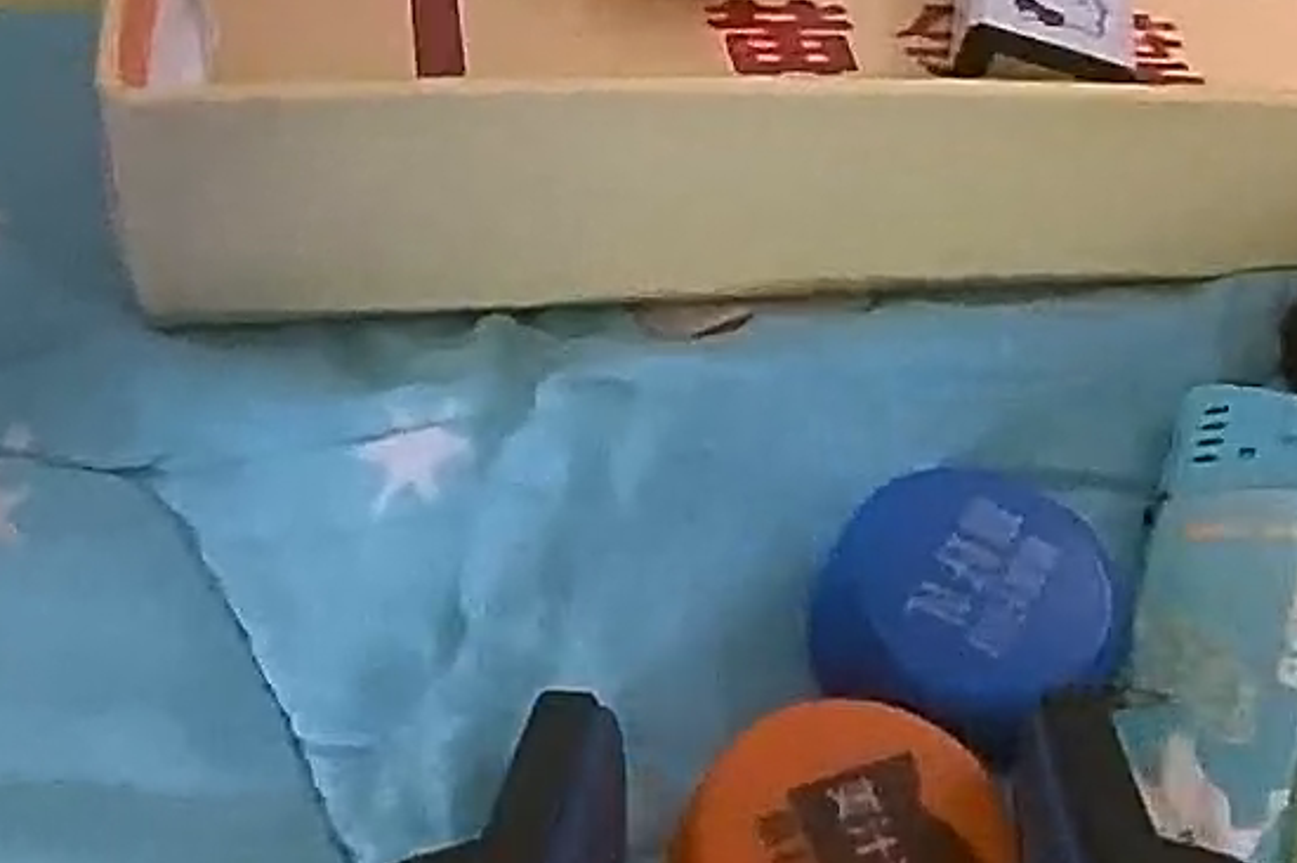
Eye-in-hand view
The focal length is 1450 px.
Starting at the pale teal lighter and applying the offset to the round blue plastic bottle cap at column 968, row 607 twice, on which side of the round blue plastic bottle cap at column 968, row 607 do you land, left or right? Left.
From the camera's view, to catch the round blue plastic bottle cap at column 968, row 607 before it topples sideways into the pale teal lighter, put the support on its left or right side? Right.
